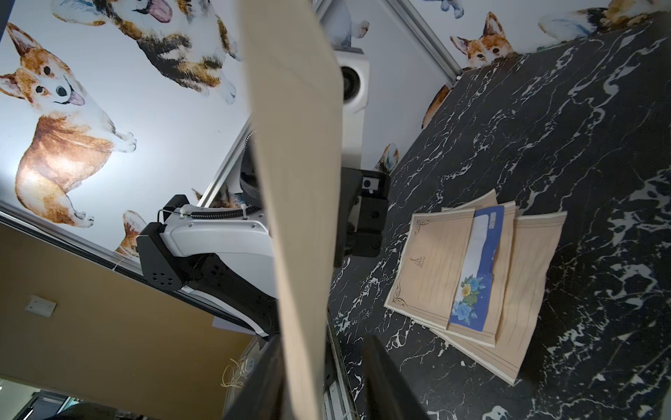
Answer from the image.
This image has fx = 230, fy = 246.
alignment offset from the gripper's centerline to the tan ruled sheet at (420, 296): 159 mm right / 208 mm down.
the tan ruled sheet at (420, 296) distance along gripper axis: 236 mm.
